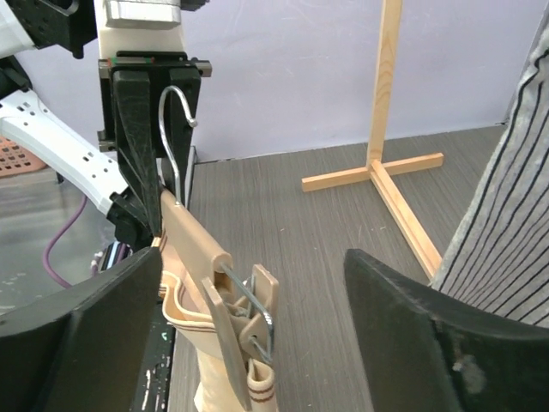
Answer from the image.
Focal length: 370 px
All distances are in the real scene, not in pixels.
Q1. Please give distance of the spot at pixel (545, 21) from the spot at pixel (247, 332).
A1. It's about 873mm.

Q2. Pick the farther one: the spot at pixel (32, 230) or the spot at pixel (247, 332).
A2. It would be the spot at pixel (32, 230).

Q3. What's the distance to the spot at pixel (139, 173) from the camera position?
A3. Looks like 285mm.

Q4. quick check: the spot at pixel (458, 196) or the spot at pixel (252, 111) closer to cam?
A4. It looks like the spot at pixel (458, 196) is nearer.

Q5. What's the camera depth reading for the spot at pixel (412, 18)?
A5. 697mm, roughly.

